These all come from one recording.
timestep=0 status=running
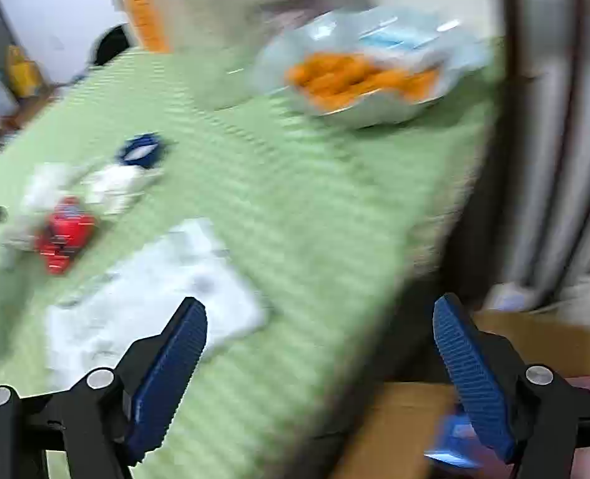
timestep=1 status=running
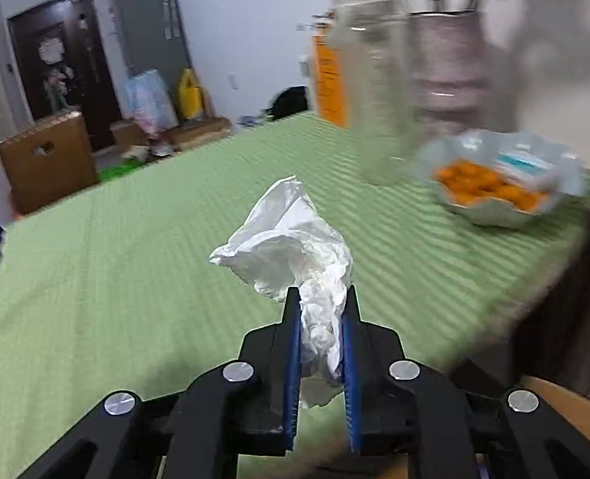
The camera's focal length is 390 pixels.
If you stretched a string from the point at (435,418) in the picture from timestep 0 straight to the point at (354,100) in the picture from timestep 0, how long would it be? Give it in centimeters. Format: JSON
{"value_cm": 26}
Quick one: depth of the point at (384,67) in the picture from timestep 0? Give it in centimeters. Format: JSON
{"value_cm": 33}
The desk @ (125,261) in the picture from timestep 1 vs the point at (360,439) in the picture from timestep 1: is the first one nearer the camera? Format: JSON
{"value": false}
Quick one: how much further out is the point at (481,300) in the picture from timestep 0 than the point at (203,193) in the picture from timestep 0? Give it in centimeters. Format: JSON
{"value_cm": 22}
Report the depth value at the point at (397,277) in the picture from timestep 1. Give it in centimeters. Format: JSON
{"value_cm": 38}
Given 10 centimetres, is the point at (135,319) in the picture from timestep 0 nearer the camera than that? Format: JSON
{"value": false}
